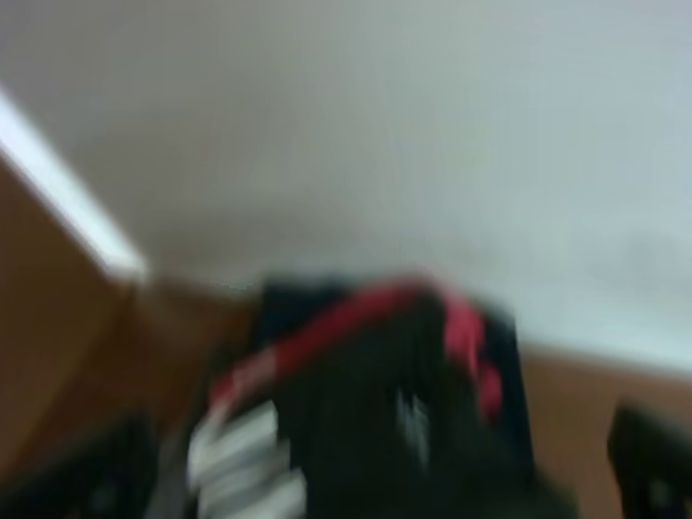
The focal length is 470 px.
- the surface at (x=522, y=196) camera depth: 13 inches
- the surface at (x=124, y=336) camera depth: 22 inches
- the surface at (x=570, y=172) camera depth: 12 inches
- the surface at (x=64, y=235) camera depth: 20 inches
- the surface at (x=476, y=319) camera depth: 16 inches
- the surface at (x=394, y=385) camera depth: 15 inches
